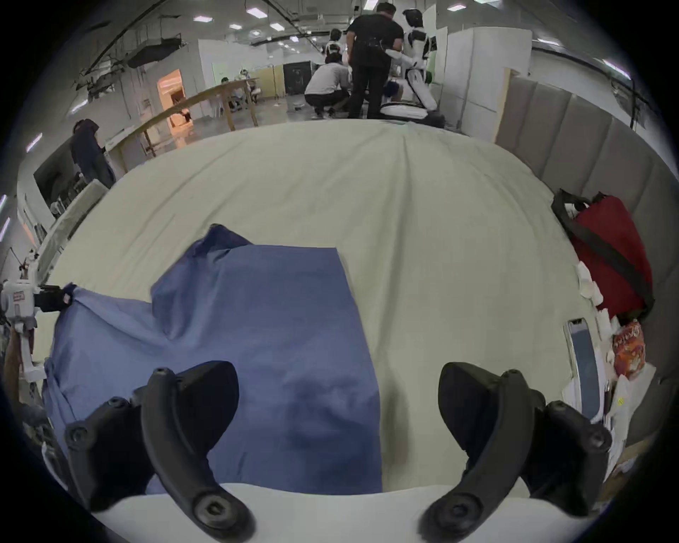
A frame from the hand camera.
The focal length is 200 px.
Operator: How much extra distance from the camera does pixel (222, 155) have compared with pixel (362, 280)? Reply in plain English.
Robot: 25.2 cm.
Operator: Identify the one closer to the camera: pixel (292, 307) or pixel (275, 100). Reply in plain English.
Robot: Pretty sure it's pixel (292, 307).
Operator: From where the camera sits, does pixel (271, 202) lie nearer than pixel (361, 104)?
Robot: Yes.
Operator: Taking 7 cm as the threshold, is pixel (290, 325) beyond it from the camera?
Robot: Yes.
